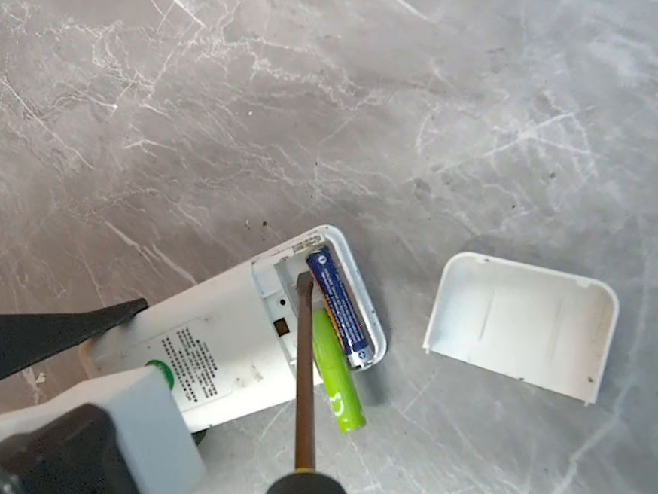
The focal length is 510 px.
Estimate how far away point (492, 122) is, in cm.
19.3
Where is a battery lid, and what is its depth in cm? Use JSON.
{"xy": [521, 319], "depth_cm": 17.2}
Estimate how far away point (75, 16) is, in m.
0.335
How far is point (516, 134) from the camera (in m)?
0.188
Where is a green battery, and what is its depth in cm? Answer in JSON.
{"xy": [330, 360], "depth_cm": 18.5}
